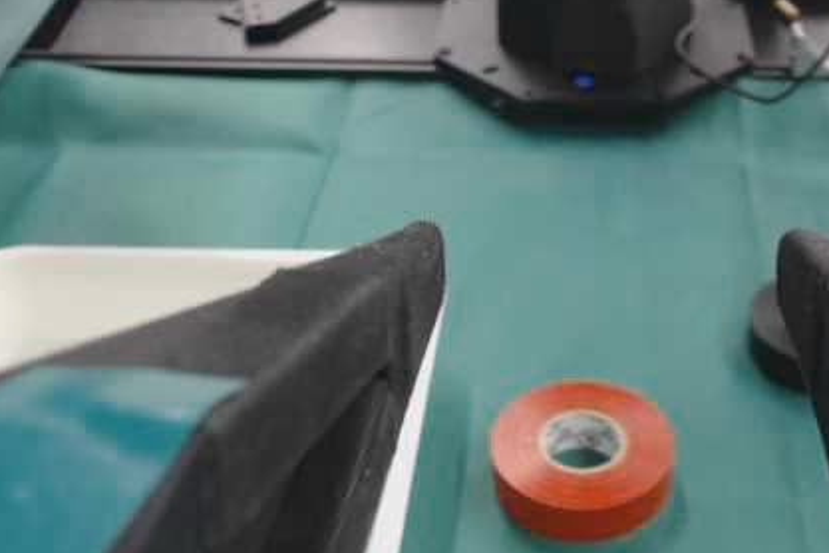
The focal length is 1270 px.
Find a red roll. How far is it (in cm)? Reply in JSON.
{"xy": [583, 450], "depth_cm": 53.6}
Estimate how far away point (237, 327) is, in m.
0.12
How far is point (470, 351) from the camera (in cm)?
59.6
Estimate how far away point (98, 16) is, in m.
0.92
